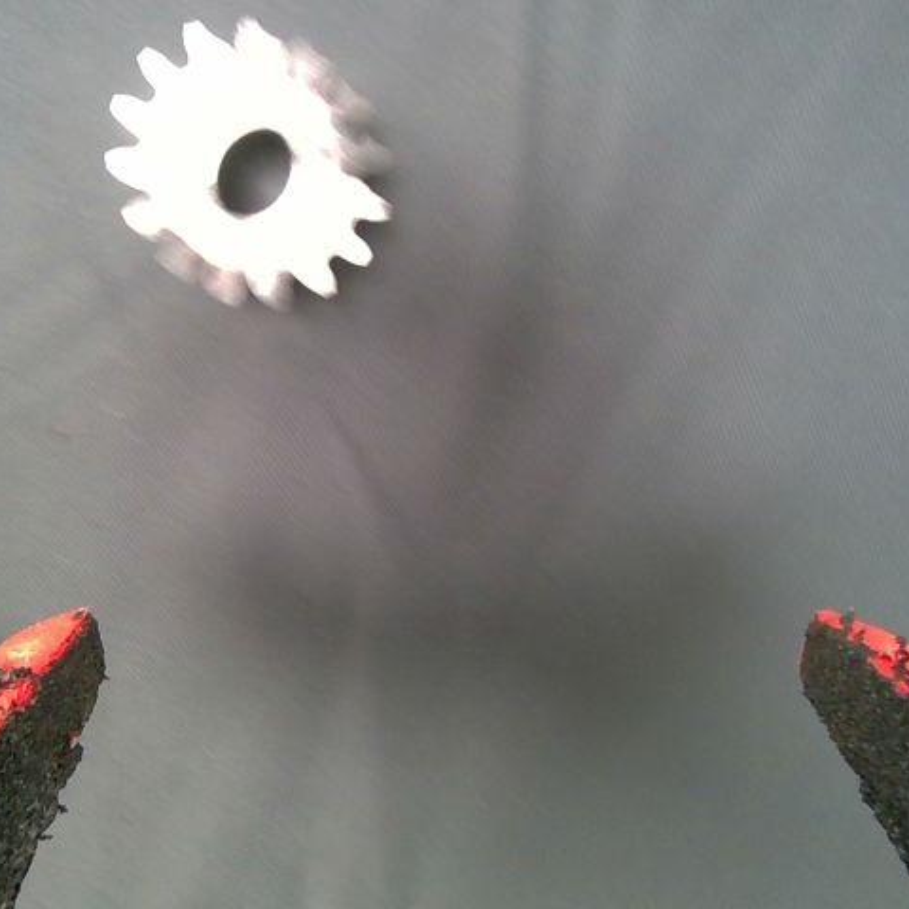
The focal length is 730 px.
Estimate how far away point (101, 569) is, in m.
0.163
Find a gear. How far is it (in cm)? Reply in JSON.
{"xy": [247, 86], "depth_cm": 12.6}
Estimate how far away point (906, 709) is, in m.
0.077
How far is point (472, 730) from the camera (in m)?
0.188
